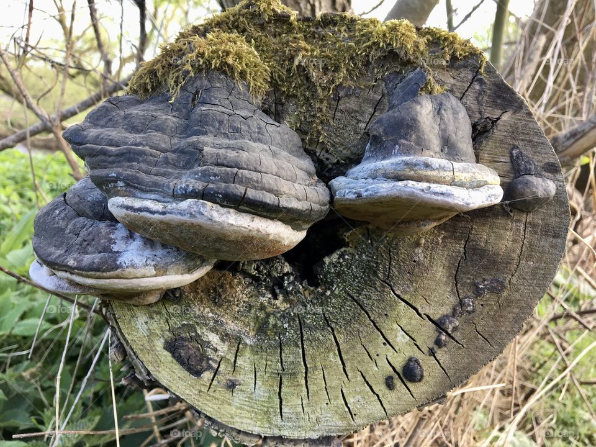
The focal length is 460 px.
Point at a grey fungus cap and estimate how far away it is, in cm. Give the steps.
Position in the image: (202, 171)
Edge pixels: (71, 126), (326, 212)
Span in the image = sqrt((326 - 71)^2 + (212 - 126)^2) = 269 px
Real span ≈ 18.0 cm
Distance from the camera = focal length * real span / span in the image = 460 * 18.0 / 269 = 30.8 cm
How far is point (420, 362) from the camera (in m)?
0.411
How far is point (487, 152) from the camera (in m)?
0.400
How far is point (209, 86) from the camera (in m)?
0.361
